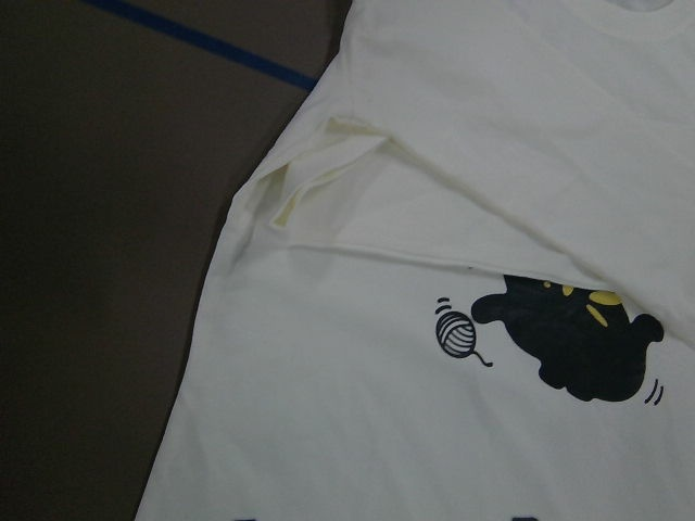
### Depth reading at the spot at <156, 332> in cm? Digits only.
27.2

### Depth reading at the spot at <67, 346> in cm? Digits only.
25.8

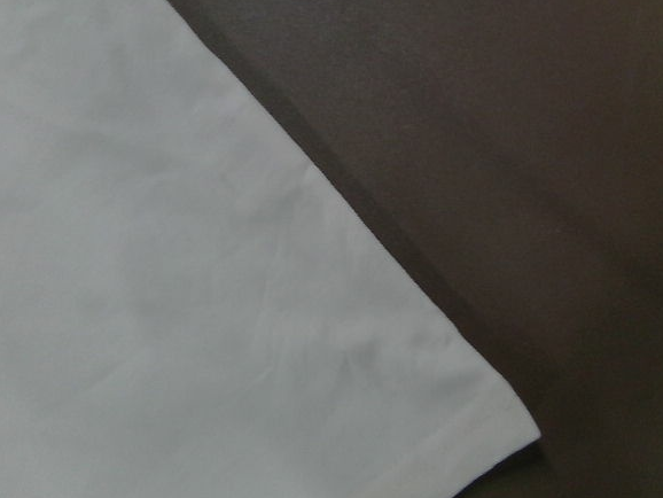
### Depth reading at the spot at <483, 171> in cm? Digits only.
19.5

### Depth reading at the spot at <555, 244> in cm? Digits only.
18.7

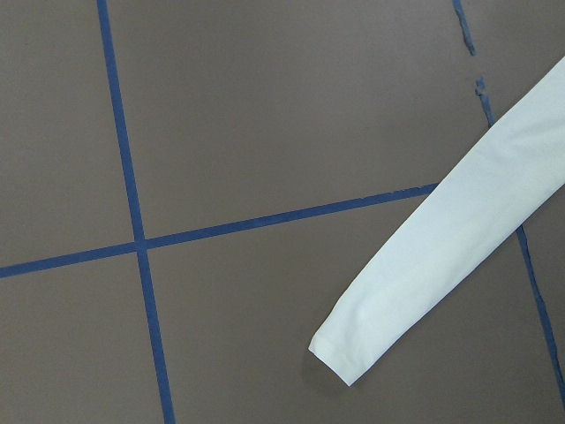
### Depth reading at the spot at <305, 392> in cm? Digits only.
40.6

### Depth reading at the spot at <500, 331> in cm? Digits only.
43.3

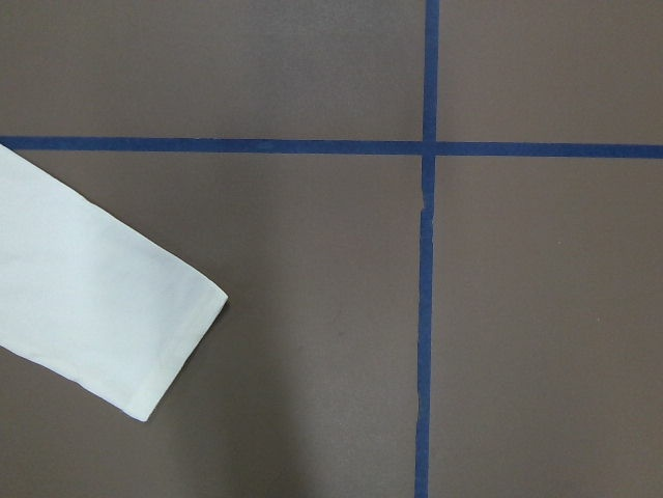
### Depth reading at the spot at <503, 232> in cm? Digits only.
35.9

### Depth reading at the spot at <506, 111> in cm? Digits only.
35.5

